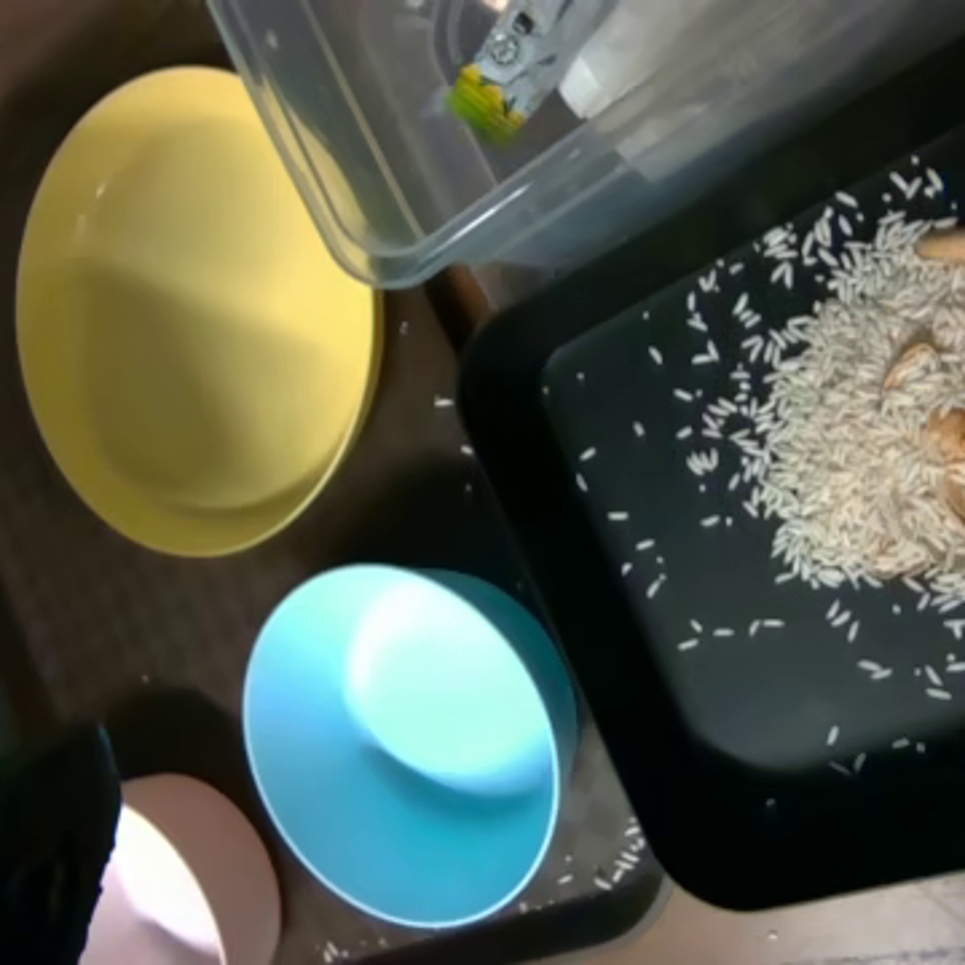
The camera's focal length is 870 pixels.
the pale-yellow plate near (199, 325) distance from lens: 35 cm.
lateral gap from the jaws to the pale-yellow plate near (199, 325): Left 14 cm.
the light-blue bowl near (408, 684) sideways correction: Left 5 cm.
the light-blue bowl near (408, 684) forward distance from tips along the tool axis: 19 cm.
